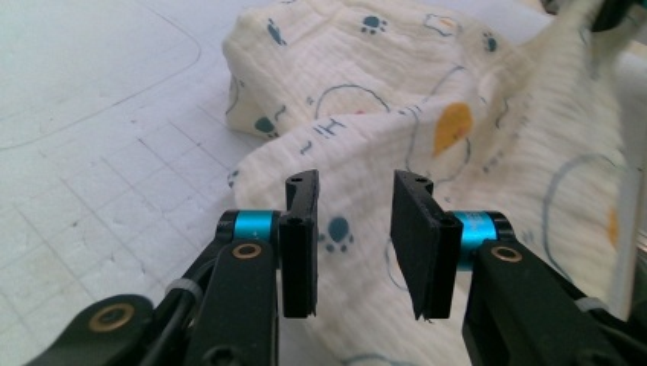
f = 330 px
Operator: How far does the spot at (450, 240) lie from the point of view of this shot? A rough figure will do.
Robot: about 7 cm
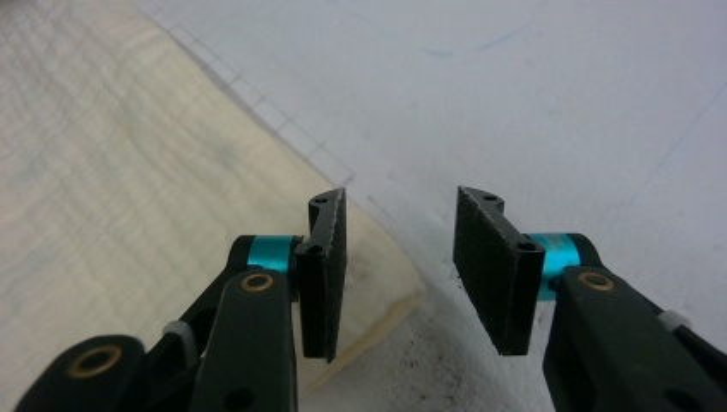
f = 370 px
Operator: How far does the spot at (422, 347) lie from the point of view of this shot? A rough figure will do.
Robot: about 11 cm
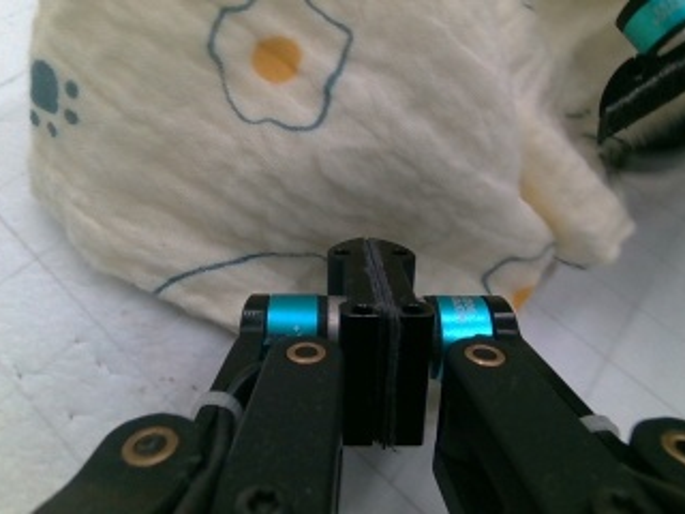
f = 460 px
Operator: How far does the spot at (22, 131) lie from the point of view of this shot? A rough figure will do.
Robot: about 12 cm
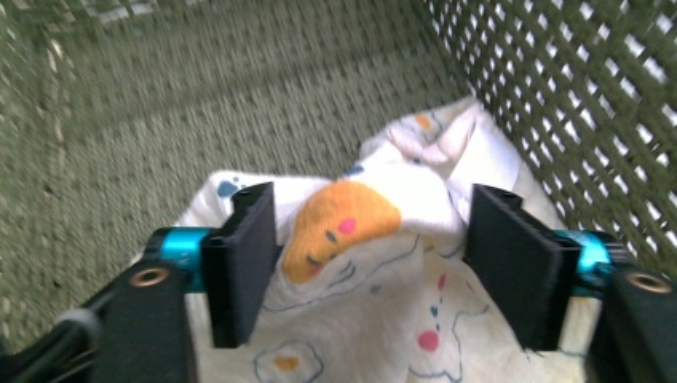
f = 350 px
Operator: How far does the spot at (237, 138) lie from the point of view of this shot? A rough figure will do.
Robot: about 20 cm
